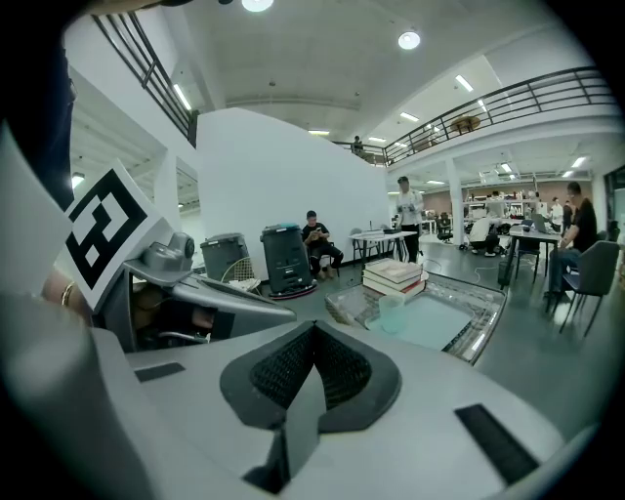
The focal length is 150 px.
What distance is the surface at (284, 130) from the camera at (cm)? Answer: 237.5 cm
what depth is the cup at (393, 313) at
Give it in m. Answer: 0.387 m
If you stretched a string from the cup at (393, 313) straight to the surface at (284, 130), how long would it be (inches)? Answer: 129.8 in
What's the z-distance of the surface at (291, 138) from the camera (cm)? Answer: 243.1 cm
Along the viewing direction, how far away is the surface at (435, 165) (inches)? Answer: 125.9 in
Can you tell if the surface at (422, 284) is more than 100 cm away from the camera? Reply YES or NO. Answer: NO
